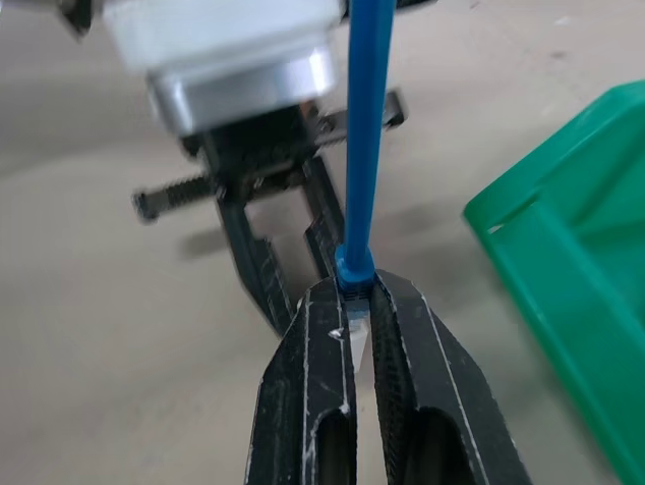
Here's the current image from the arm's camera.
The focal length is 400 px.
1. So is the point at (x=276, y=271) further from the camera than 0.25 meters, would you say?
No
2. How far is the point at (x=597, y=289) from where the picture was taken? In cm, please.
12.0 centimeters
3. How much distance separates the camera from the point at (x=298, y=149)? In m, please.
0.140 meters
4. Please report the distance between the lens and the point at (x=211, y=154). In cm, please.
13.0 centimeters
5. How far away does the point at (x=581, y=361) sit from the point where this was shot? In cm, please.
12.2 centimeters
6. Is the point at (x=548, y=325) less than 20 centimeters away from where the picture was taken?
Yes
